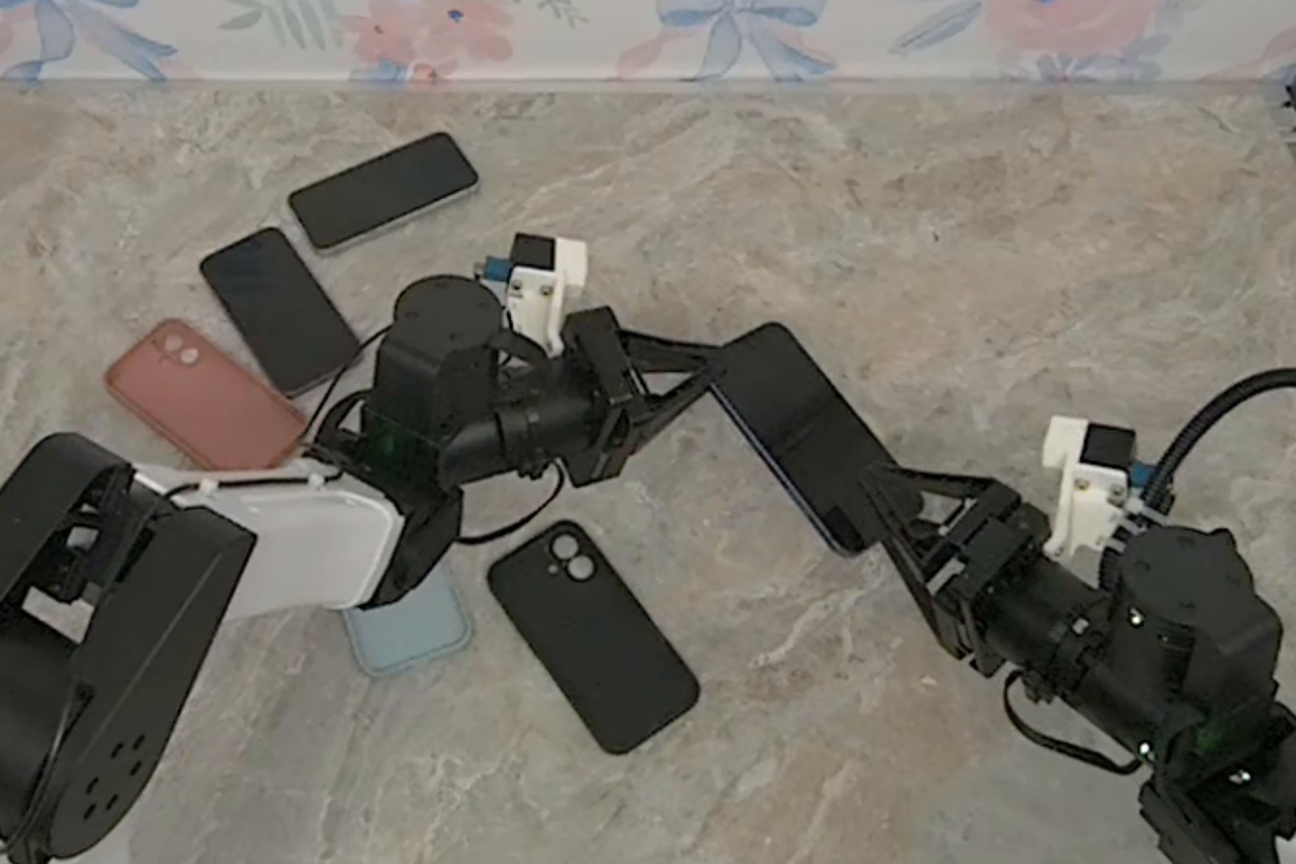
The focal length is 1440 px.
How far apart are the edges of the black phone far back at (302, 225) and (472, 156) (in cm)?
14.8
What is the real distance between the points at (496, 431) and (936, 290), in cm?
46.2
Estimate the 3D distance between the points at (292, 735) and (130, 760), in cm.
43.0
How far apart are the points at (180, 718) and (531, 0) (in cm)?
80.2
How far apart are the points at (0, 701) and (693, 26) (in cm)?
86.2
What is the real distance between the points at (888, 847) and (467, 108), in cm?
65.8
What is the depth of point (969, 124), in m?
1.219
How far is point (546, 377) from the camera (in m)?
0.782
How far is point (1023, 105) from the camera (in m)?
1.241
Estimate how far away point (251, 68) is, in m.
1.249
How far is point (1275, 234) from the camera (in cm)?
114.6
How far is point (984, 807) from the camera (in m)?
0.864
